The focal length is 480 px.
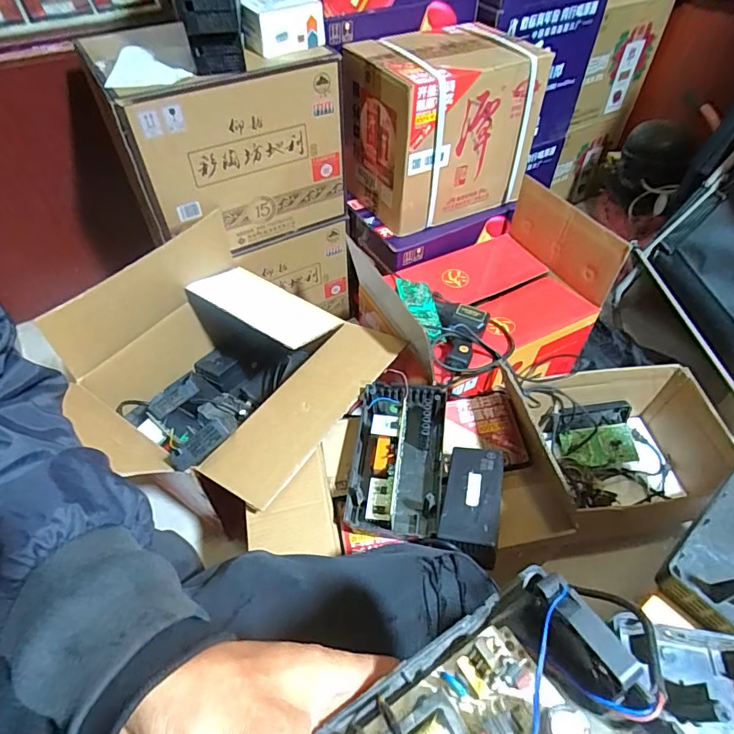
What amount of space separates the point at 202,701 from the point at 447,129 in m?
0.90

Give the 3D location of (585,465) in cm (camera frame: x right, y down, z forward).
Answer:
(43.5, 19.6, 95.0)

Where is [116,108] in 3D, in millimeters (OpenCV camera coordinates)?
(-370, -381, 706)

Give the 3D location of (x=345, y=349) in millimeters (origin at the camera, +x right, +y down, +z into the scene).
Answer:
(-37, -30, 832)

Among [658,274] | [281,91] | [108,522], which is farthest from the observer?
[658,274]

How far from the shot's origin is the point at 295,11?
0.77 meters

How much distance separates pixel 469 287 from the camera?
0.99 meters

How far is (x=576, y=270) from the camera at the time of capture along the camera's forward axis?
93.3cm

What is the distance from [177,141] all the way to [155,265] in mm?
208

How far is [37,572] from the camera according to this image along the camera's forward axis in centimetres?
23.0

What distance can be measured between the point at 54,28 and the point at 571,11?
1.07 meters

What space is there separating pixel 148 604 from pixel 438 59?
0.92 m

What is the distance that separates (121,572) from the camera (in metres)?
0.23

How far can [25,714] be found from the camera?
0.26 m

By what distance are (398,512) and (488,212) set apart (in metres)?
0.70

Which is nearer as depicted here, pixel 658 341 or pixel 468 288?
pixel 468 288

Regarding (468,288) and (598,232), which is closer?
(598,232)

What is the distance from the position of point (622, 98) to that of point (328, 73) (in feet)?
3.39

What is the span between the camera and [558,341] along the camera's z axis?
0.91 metres

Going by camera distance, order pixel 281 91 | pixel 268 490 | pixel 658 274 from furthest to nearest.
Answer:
1. pixel 658 274
2. pixel 281 91
3. pixel 268 490

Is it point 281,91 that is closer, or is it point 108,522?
point 108,522

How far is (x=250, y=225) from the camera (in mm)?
950

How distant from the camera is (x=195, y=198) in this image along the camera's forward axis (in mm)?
854
